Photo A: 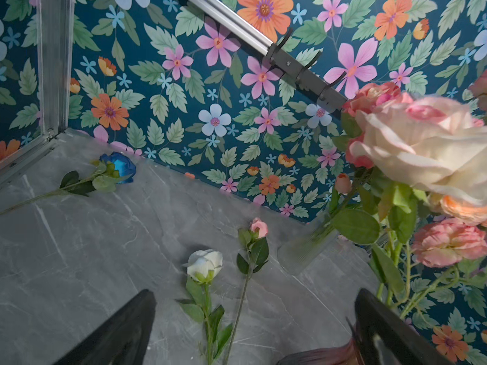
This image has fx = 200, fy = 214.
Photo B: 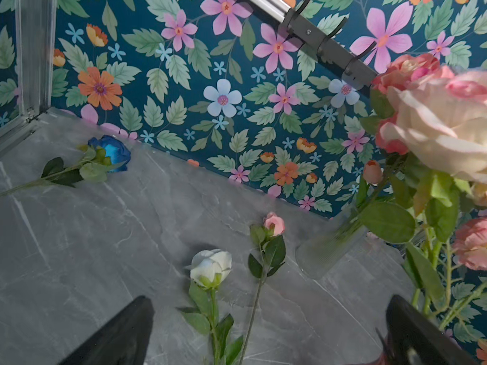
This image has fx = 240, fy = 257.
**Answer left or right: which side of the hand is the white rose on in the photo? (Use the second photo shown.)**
right

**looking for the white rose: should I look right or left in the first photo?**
right

